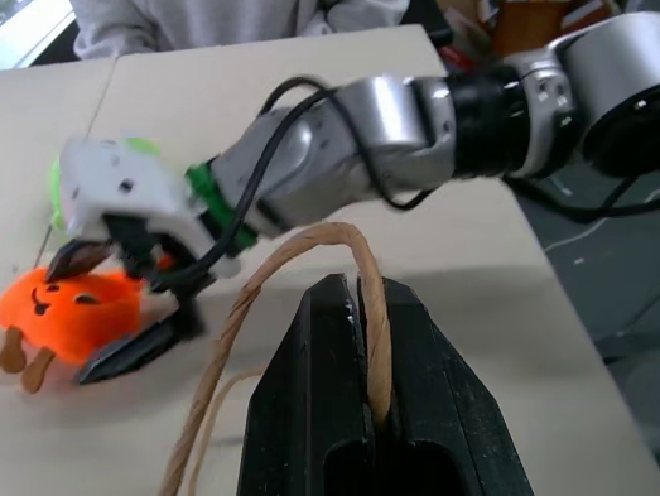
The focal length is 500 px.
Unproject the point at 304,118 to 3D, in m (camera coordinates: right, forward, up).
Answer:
(-0.013, 0.258, 0.067)

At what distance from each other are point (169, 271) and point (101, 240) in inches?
1.53

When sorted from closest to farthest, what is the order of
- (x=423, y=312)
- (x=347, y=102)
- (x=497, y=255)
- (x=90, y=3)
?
1. (x=423, y=312)
2. (x=347, y=102)
3. (x=497, y=255)
4. (x=90, y=3)

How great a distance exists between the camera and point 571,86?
0.268 m

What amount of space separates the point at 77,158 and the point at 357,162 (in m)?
0.143

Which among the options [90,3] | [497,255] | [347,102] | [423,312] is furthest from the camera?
[90,3]

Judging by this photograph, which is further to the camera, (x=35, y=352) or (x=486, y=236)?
(x=486, y=236)

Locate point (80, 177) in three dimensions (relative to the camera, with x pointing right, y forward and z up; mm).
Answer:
(-125, 241, 35)

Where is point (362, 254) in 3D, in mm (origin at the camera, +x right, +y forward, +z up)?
(5, 82, -1)

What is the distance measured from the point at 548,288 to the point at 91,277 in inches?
12.34

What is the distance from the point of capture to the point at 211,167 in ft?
0.917

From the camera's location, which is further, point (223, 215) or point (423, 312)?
point (223, 215)

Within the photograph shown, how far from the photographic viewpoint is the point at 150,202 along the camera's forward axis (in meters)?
0.251

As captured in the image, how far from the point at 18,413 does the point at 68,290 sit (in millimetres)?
81

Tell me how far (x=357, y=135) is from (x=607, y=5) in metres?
1.422

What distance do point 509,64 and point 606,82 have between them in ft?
0.156

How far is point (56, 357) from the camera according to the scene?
0.316 meters

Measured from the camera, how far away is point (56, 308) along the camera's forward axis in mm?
291

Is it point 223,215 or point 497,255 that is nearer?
point 223,215

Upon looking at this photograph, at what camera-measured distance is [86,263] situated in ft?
1.024

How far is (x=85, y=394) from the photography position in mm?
298

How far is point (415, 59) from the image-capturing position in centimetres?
61.4

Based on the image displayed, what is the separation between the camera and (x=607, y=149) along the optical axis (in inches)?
10.29
